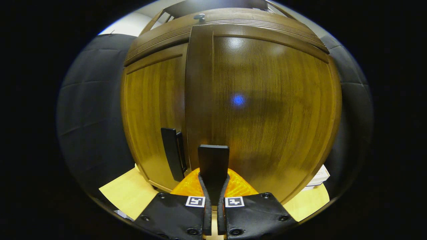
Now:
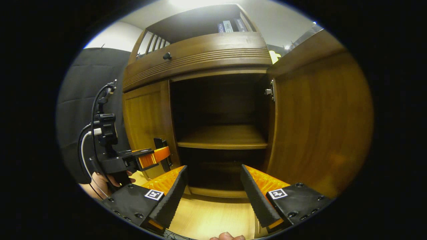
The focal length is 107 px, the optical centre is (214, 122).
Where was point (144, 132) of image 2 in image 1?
[146, 117]
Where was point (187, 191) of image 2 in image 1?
hidden
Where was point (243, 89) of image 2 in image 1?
hidden
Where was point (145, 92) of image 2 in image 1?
[156, 58]
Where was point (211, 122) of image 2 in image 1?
hidden
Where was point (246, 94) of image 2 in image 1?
hidden
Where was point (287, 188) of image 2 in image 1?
on the gripper
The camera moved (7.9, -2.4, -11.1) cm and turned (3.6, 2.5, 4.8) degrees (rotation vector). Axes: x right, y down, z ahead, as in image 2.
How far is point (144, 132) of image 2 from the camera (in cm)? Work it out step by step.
Match in image 1: (146, 117)
Lens distortion: too large to triangulate
Depth ≈ 31.3 cm
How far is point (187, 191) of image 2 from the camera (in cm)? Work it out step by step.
Match in image 1: hidden, so can't triangulate
Depth ≈ 36.5 cm
